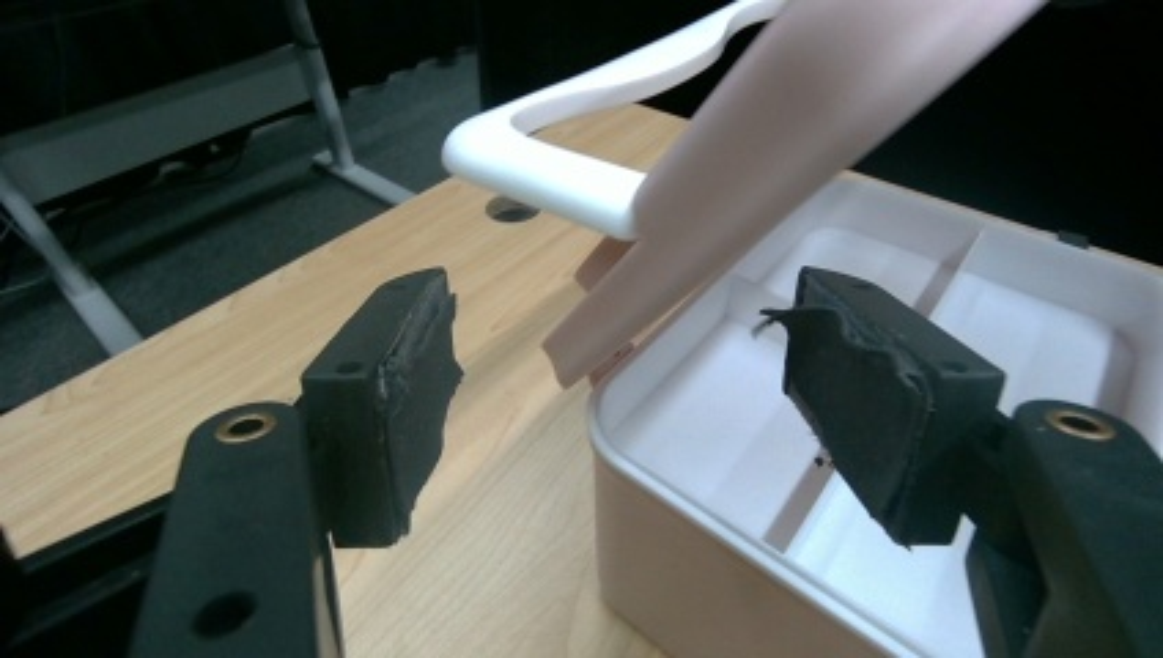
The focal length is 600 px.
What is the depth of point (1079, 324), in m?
0.259
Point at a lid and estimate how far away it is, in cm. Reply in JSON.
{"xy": [846, 64], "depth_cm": 9.3}
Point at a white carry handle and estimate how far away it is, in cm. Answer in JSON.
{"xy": [555, 179], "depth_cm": 14.5}
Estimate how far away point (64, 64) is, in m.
1.492
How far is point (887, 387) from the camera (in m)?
0.081
